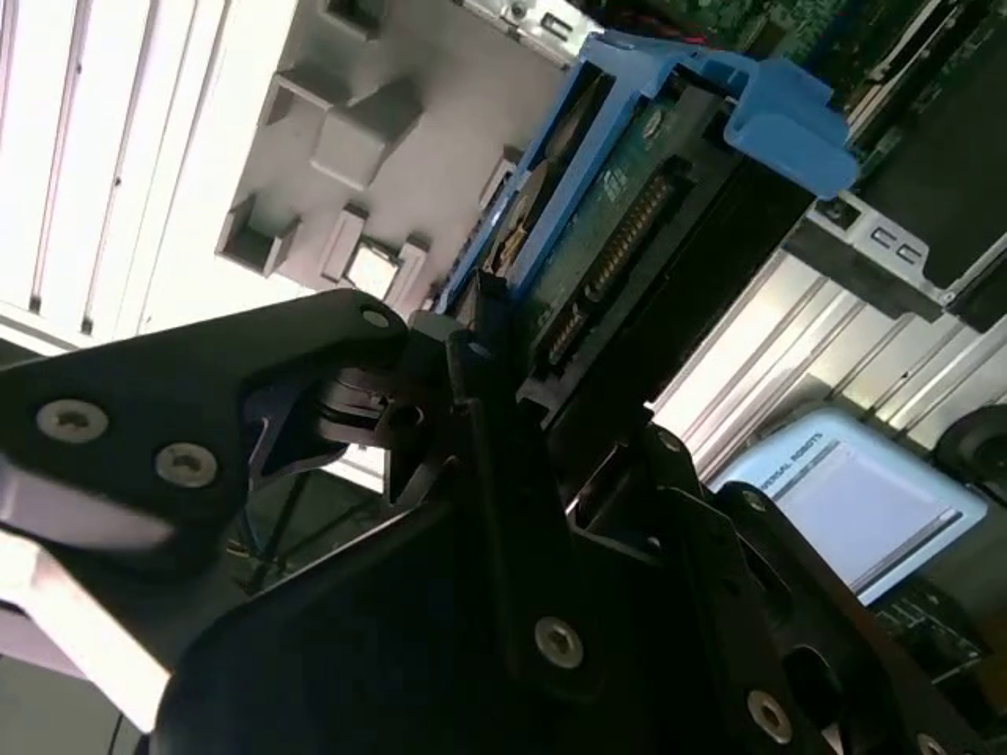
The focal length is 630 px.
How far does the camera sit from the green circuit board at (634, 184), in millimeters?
About 113 millimeters.
